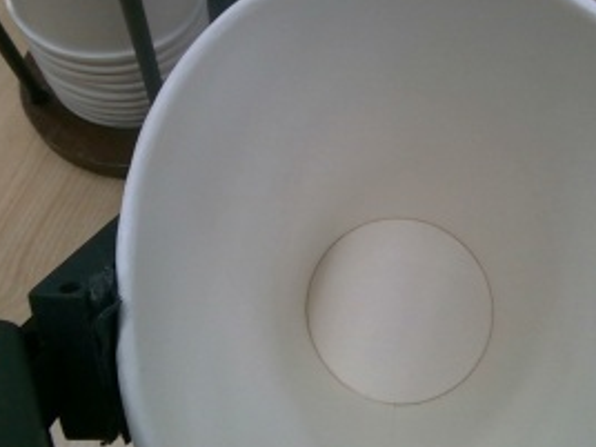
The distance between the lens and the spot at (343, 341) is 5.5 in.
The spot at (98, 214) appears at a camera distance of 8.7 in.
A straight line from the spot at (425, 328) to the spot at (343, 341) would be 0.9 in long.
Looking through the camera, the spot at (72, 159) is about 8.8 in away.
Depth-wise, of the spot at (21, 399) and the spot at (14, 136), the nearer is the spot at (21, 399).
Seen from the camera, the spot at (388, 261) lies at a depth of 5.5 in.
Between the spot at (72, 159) and the spot at (98, 214), the distance is 1.1 in.
A string stretched from the spot at (14, 136) to the spot at (21, 399) would measure 8.4 in.
